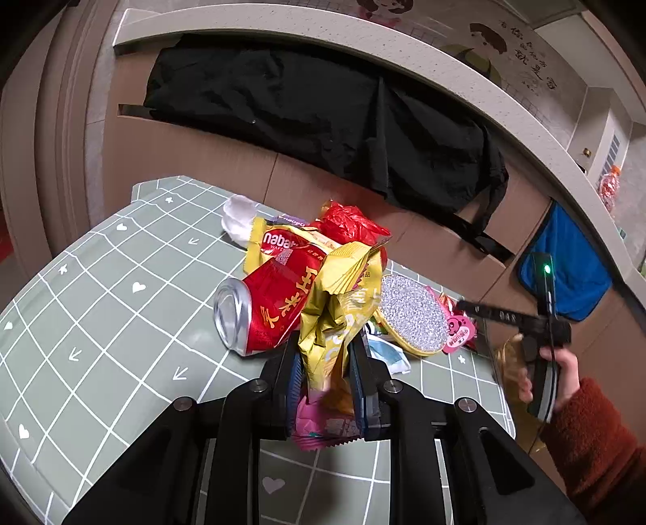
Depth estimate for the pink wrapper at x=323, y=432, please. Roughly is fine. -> ~3 in
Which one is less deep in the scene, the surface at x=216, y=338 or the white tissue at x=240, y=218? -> the surface at x=216, y=338
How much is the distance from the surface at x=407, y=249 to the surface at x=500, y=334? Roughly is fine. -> ~12 in
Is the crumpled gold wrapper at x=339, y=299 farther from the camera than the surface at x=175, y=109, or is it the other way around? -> the surface at x=175, y=109
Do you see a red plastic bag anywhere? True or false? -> true
